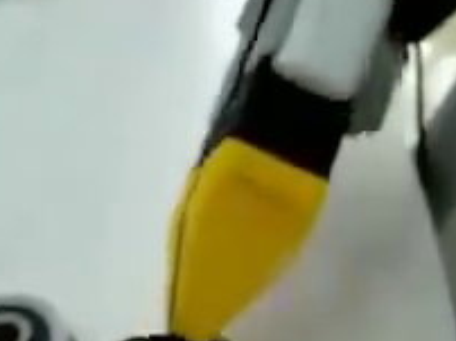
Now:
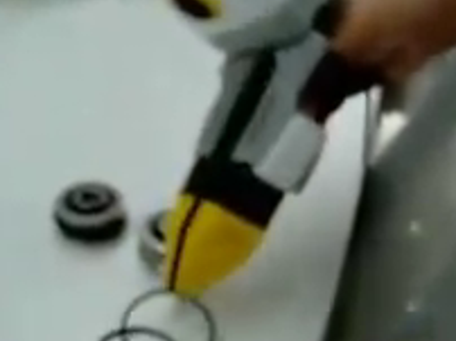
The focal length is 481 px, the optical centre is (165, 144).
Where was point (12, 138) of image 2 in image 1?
out of view
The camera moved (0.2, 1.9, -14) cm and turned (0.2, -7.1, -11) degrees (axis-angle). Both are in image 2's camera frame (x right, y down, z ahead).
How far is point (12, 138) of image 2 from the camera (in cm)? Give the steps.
Match in image 1: out of view, so can't triangulate
Depth: about 37.9 cm
